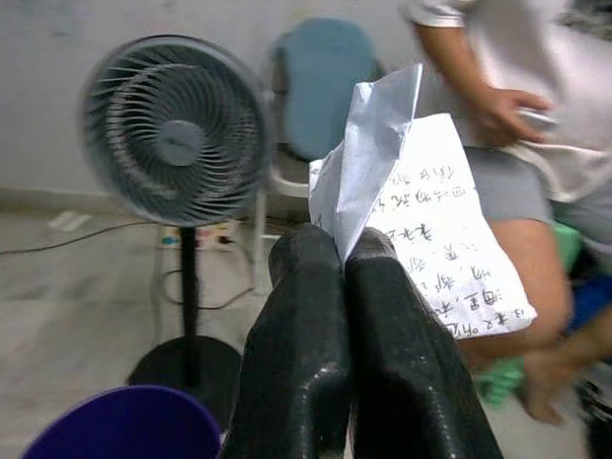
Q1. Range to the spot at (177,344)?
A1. 40 inches

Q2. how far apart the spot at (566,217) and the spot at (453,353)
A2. 37 inches

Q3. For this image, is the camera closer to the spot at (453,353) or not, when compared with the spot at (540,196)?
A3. yes

